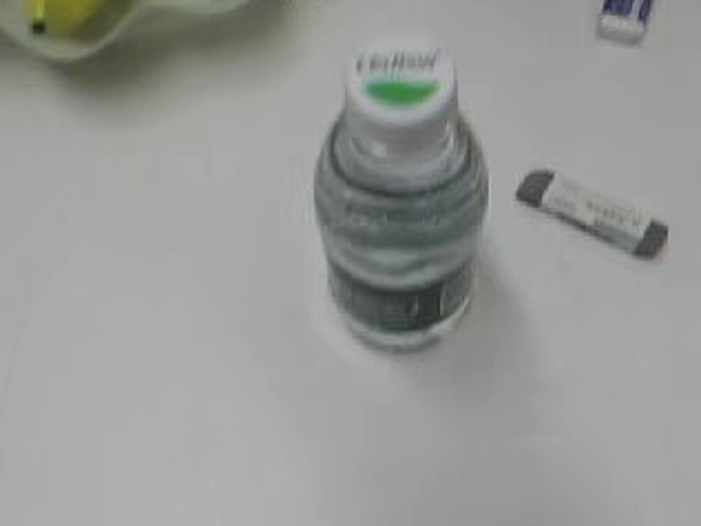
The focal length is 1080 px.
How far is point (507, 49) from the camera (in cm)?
48.8
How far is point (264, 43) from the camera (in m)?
0.496
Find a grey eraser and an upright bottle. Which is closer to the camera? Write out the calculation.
Grey eraser: pixel (593, 213), depth ≈ 45.5 cm
Upright bottle: pixel (401, 204), depth ≈ 32.4 cm
Depths: 32.4 < 45.5
Closer: upright bottle
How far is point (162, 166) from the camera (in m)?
0.480
